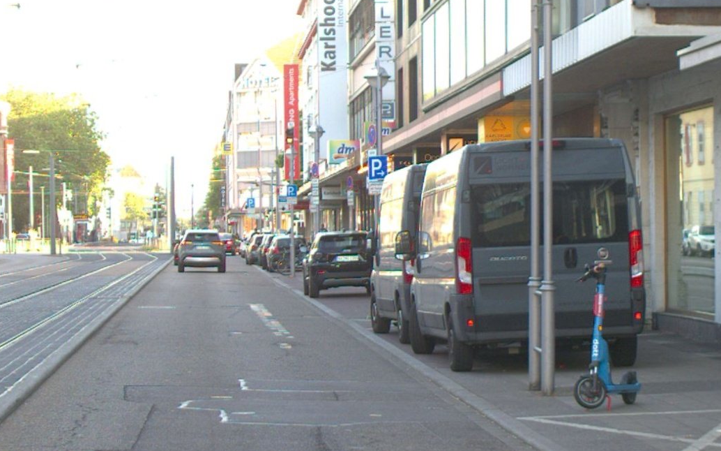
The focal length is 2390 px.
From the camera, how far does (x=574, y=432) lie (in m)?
18.6

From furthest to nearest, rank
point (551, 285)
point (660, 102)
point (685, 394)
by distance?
point (660, 102)
point (551, 285)
point (685, 394)

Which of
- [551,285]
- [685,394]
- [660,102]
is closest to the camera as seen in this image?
[685,394]

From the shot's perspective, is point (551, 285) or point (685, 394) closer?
point (685, 394)

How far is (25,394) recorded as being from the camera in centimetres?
2077

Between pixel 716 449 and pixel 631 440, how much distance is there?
1.02 m

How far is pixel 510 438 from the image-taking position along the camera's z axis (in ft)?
60.5

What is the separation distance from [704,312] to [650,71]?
3.45 meters

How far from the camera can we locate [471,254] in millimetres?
26074

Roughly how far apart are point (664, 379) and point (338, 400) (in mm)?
3633

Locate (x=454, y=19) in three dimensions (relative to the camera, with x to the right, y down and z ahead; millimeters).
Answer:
(2277, -4978, 58360)

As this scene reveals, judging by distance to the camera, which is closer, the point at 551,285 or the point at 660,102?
the point at 551,285

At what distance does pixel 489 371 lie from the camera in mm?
25929

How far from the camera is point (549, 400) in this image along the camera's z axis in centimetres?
2174

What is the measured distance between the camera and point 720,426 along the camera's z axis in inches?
739

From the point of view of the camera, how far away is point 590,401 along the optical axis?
21.4 meters

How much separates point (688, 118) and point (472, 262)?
368 inches

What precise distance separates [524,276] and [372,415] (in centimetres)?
567

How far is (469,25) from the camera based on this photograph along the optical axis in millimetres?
54842

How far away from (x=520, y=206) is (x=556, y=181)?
8.65 ft

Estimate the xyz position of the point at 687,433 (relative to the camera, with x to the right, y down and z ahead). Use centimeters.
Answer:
(247, 156, 1815)

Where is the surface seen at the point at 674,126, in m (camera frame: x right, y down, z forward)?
(4.52, -1.42, 34.69)
